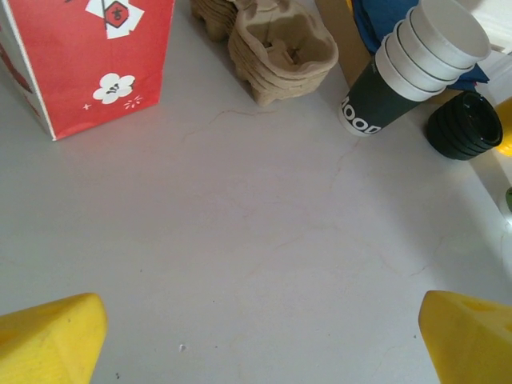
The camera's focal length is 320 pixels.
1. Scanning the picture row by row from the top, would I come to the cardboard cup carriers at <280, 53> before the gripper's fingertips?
yes
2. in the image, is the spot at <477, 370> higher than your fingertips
no
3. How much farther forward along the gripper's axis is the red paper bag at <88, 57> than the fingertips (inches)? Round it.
about 7 in
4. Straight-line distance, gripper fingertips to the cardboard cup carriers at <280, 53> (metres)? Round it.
about 0.35 m
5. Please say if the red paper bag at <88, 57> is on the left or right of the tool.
left
